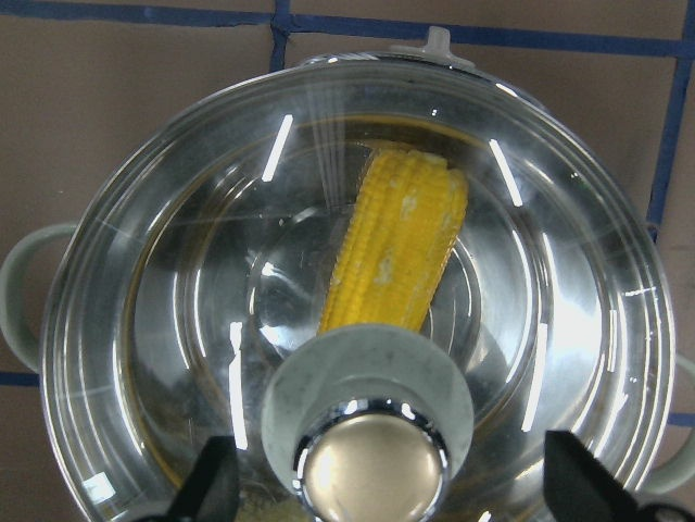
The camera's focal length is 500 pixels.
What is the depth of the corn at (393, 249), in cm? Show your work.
True span ≈ 4.9 cm
Edges: (346, 234), (445, 266)
Apparent span = √((445 - 346)² + (266 - 234)²) = 104 px
Depth = focal length × true span / apparent span = 500 × 4.9 / 104 = 23.6 cm
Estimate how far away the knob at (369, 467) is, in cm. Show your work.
True span ≈ 4.1 cm
Edges: (300, 467), (446, 467)
Apparent span = 446 - 300 = 146 px
Depth = focal length × true span / apparent span = 500 × 4.1 / 146 = 14.0 cm
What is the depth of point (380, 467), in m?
0.138
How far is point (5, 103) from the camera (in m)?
0.307
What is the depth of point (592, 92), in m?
0.301
